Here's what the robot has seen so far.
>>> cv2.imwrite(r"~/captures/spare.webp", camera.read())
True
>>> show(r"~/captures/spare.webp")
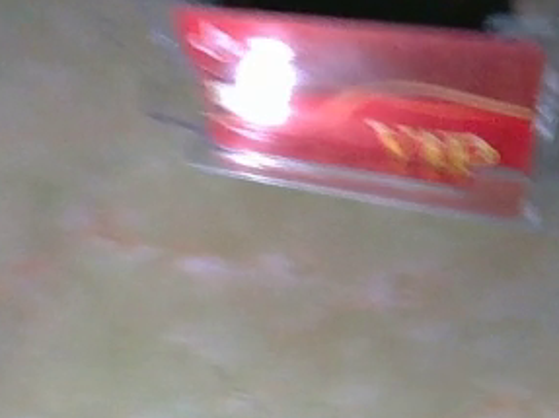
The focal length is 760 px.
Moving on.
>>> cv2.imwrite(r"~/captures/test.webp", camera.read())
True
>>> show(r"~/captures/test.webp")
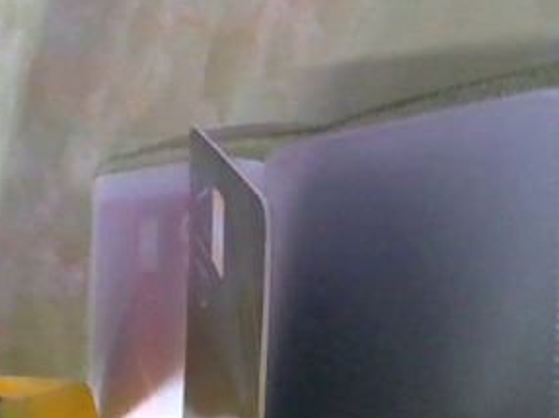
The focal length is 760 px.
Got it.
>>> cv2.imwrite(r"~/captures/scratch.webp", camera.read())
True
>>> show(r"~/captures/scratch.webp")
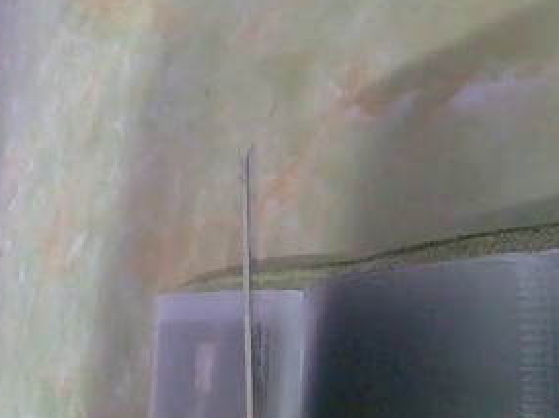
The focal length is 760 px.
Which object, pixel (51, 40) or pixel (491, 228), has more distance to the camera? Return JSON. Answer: {"answer": "pixel (51, 40)"}
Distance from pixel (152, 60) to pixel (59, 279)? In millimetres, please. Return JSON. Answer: {"answer_mm": 129}
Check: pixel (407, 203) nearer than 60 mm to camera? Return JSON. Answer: {"answer": false}
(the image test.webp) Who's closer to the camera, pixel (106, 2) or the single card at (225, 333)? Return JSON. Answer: {"answer": "single card at (225, 333)"}
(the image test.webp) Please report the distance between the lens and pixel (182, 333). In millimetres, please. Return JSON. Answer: {"answer_mm": 151}
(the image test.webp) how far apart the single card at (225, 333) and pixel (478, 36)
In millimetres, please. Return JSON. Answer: {"answer_mm": 62}
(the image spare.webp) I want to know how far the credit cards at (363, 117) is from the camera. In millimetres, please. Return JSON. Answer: {"answer_mm": 190}
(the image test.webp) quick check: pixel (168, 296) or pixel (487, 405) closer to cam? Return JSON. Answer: {"answer": "pixel (487, 405)"}
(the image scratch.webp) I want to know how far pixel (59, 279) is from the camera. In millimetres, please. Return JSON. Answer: {"answer_mm": 342}
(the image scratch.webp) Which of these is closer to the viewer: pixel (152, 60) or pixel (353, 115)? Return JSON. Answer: {"answer": "pixel (353, 115)"}
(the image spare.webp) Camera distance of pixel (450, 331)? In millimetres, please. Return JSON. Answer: {"answer_mm": 199}
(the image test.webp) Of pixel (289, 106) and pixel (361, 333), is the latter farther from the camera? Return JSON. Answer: {"answer": false}
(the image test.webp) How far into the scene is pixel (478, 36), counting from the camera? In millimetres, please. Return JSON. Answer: {"answer_mm": 116}
